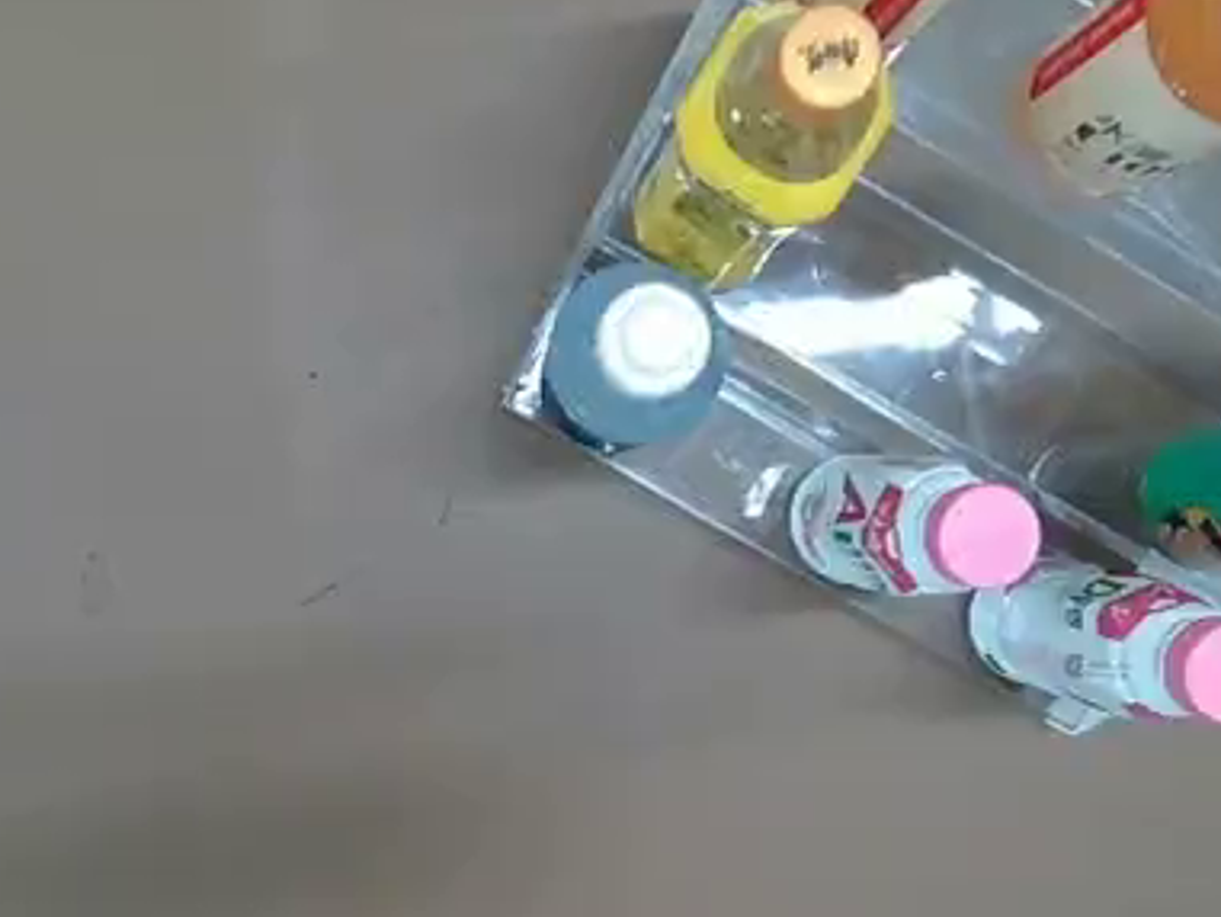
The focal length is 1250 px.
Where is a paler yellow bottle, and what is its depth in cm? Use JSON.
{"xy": [786, 107], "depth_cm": 34.7}
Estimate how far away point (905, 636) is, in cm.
66.2
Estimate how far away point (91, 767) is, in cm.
66.6
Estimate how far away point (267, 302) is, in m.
0.647
